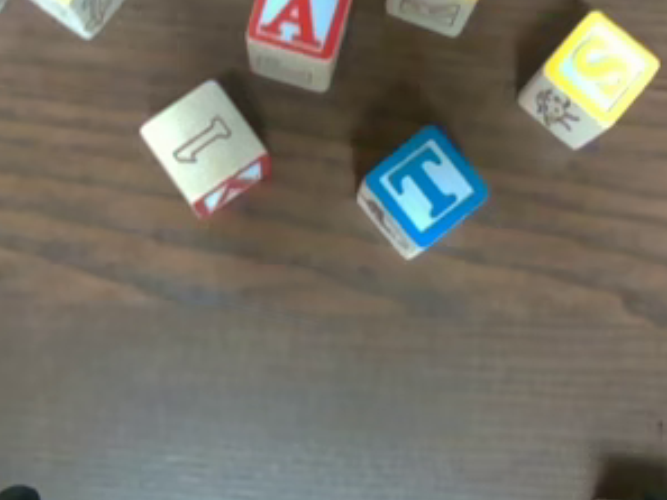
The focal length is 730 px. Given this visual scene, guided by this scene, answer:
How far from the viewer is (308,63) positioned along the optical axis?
0.801 ft

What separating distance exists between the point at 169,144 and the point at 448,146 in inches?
3.49

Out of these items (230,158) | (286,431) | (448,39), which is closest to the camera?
(230,158)

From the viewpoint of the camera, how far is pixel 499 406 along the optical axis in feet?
0.843

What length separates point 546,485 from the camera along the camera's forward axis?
254 millimetres

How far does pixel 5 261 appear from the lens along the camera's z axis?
0.253 metres

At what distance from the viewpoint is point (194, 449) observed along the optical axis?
0.249m

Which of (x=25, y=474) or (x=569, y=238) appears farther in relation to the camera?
(x=569, y=238)

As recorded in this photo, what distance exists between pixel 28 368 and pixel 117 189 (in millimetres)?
70

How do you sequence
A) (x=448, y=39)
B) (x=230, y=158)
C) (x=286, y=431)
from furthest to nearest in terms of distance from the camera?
(x=448, y=39) → (x=286, y=431) → (x=230, y=158)

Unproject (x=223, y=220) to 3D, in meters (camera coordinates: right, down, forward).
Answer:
(-0.039, -0.010, 0.260)

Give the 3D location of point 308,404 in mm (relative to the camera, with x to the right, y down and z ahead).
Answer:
(-9, 54, 253)

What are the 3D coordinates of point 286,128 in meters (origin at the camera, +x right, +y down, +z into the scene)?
(-0.017, -0.044, 0.265)

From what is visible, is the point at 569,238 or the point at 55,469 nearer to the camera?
the point at 55,469

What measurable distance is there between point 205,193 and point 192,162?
11mm

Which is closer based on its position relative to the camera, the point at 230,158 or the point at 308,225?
the point at 230,158

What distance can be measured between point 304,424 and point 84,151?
12.4 centimetres

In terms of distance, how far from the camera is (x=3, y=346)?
0.819ft

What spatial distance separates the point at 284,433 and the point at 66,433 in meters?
0.075

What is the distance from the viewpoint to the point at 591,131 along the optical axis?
25.0 centimetres

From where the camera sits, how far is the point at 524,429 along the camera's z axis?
0.841 ft

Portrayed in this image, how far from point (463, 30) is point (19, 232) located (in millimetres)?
177

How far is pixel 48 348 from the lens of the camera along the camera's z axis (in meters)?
0.250
